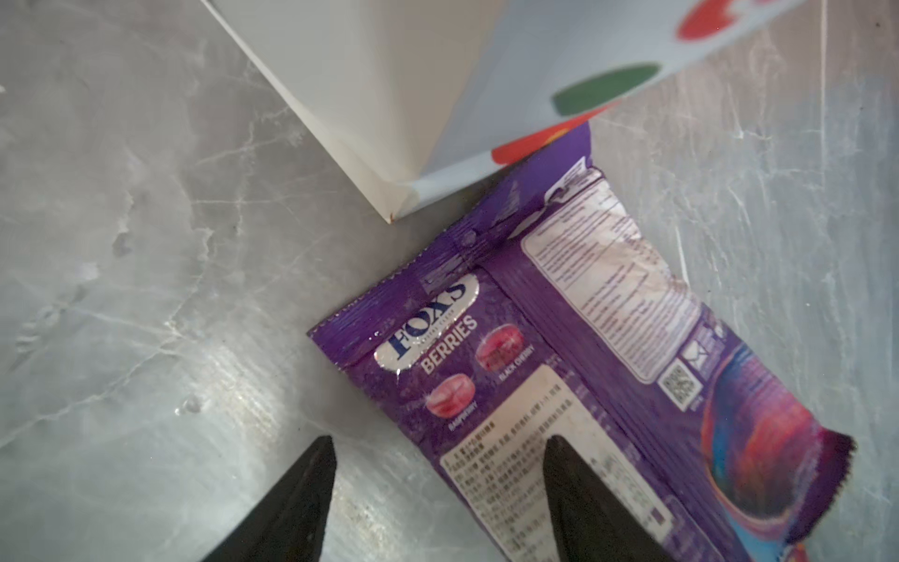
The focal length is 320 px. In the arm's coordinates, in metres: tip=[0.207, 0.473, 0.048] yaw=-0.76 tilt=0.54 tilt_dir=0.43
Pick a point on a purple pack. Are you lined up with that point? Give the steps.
Purple pack: at (538, 330)
Going straight down, the gripper lands at: (424, 428)
Error right in the image ~ 0.038 m
Error up in the image ~ 0.032 m
Image right, in the arm's axes = (cos(yaw), sin(yaw)) = (cos(-0.76), sin(-0.76)) = (0.725, -0.689)
Image up, in the arm's axes = (-sin(yaw), cos(yaw)) = (0.689, 0.725)
Move = error right * image right + error up * image up = 0.038 * (0.725, -0.689) + 0.032 * (0.689, 0.725) = (0.050, -0.003) m
Goal = tip + move = (0.207, 0.473) + (0.050, -0.003) = (0.257, 0.470) m
Distance to move = sqrt(0.050**2 + (-0.003)**2) = 0.050 m
Lined up (within 0.02 m)? 0.050 >= 0.02, so no
